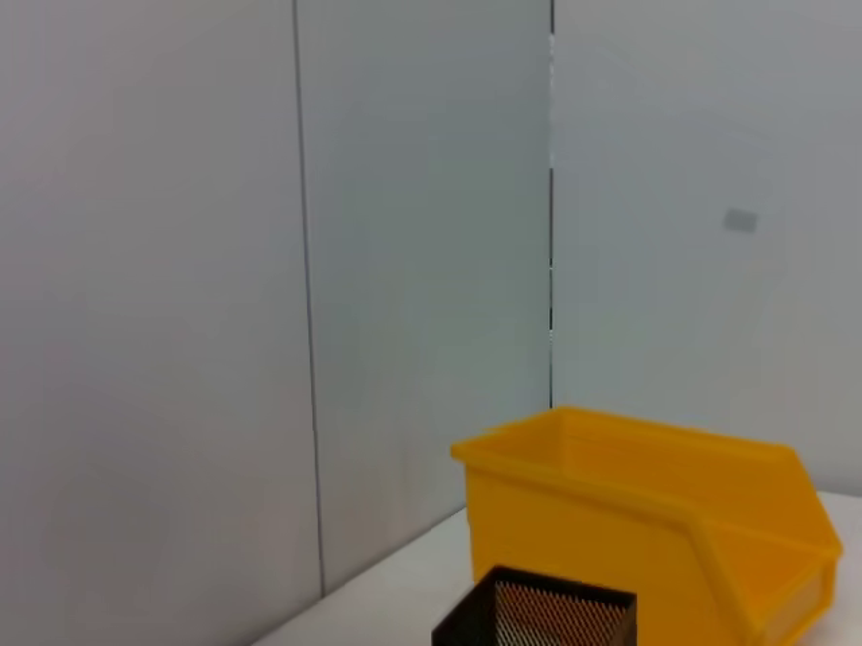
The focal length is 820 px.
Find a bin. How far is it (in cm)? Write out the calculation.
Location: (647, 512)
Endpoints: (468, 501), (833, 567)
Size in pixels = sqrt((833 - 468)^2 + (567 - 501)^2) = 371 px
True size: about 23.5 cm
Distance = focal length * true size / size in pixels = 820 * 23.5 / 371 = 51.9 cm
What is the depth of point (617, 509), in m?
0.49
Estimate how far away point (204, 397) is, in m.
0.51
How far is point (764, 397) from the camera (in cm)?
83.3
